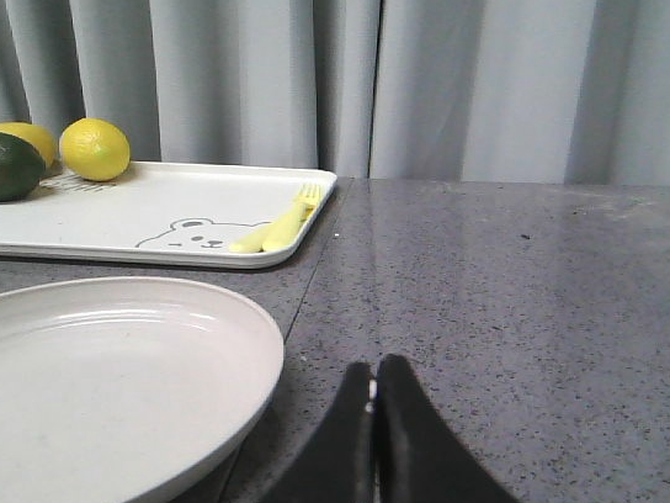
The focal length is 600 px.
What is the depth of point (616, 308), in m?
0.40
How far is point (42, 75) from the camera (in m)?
0.72
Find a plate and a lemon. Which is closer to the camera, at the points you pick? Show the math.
Plate: pixel (126, 382), depth ≈ 30.5 cm
Lemon: pixel (94, 148), depth ≈ 62.2 cm
Compare the depths: 30.5 < 62.2
Closer to the camera: plate
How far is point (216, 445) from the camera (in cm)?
21.9
